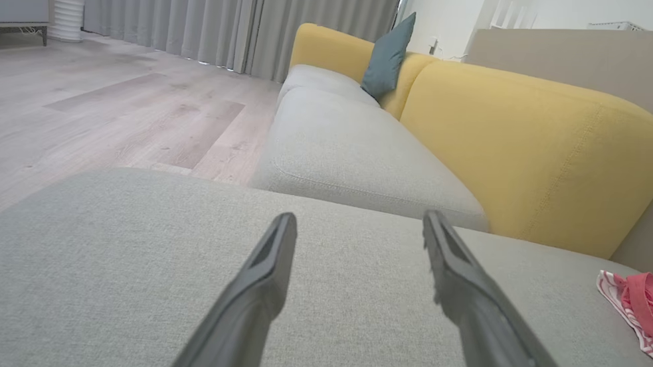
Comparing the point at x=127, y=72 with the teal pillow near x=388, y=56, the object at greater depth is the point at x=127, y=72.
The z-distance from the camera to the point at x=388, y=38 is 201 cm.
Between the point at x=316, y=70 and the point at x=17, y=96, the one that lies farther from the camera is the point at x=316, y=70.
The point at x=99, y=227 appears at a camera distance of 34 cm.
